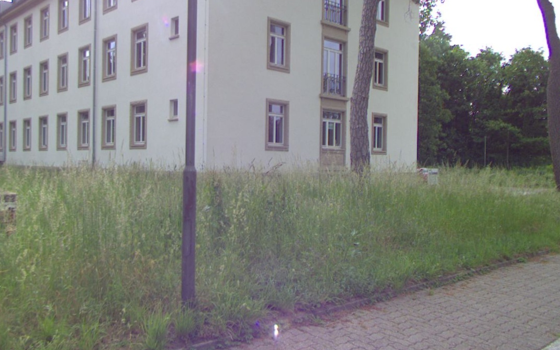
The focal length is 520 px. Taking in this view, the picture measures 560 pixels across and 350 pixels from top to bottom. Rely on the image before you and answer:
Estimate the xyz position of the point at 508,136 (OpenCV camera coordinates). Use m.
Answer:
(31.31, -5.17, 77.15)

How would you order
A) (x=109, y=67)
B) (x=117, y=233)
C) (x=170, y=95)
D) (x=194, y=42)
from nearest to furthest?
(x=194, y=42)
(x=117, y=233)
(x=170, y=95)
(x=109, y=67)

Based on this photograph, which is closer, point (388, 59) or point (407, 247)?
point (407, 247)

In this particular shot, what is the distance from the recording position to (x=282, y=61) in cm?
2437

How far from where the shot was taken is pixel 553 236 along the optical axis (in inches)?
387

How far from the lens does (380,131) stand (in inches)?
1205

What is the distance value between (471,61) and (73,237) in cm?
7529

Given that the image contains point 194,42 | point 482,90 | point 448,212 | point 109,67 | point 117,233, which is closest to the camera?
point 194,42

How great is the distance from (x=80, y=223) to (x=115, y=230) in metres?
0.32

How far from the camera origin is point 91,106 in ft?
90.4

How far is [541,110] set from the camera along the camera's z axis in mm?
67497

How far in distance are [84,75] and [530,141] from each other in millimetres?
59195

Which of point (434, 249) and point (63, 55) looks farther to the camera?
point (63, 55)

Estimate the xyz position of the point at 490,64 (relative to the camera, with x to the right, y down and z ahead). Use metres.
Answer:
(28.51, -14.70, 75.70)

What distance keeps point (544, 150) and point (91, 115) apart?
6286 cm

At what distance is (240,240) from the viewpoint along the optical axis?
18.7ft

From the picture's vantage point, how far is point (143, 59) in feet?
80.0

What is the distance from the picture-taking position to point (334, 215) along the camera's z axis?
7135mm

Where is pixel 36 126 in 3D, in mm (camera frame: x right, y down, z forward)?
(-16311, -3139, 33014)

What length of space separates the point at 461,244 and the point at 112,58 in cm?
2287

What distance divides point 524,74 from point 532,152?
9.50m

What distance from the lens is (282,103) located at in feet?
79.6
